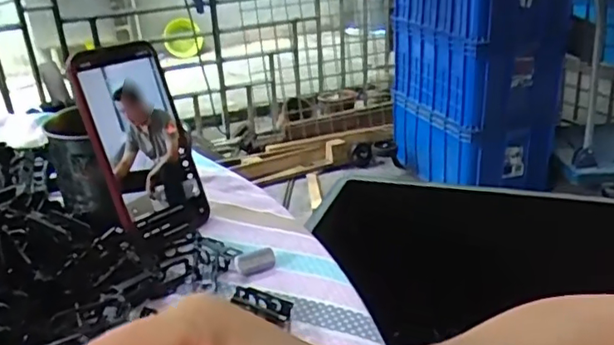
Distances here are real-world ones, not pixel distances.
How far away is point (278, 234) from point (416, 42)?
6.710 ft

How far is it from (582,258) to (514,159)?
142.0cm

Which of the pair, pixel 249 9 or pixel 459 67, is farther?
pixel 249 9

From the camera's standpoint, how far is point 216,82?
115.26 inches

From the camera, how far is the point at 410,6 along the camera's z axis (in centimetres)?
255.0

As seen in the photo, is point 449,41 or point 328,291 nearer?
point 328,291

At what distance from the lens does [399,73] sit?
8.625 ft

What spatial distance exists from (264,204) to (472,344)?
30.3 centimetres

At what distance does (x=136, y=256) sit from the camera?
441 mm

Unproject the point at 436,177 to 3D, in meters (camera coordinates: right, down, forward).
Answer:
(0.559, 0.023, 2.517)

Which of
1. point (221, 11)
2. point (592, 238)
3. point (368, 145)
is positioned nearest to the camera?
point (592, 238)

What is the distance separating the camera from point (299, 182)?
257.2 cm

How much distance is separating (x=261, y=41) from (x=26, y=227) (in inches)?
99.83

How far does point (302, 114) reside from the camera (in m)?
2.970

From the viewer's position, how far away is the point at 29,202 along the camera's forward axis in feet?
1.580

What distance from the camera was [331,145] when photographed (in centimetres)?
264.0

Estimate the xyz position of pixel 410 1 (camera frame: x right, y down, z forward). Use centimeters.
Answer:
(45.1, -74.8, 253.7)

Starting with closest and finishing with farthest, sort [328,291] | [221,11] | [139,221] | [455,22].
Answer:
[328,291], [139,221], [455,22], [221,11]

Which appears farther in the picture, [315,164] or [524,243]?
[315,164]

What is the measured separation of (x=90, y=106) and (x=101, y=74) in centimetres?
2.7

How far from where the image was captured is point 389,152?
8.186ft

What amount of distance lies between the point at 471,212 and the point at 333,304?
1.857ft

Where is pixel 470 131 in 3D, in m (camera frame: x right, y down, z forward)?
(0.608, -0.152, 2.156)
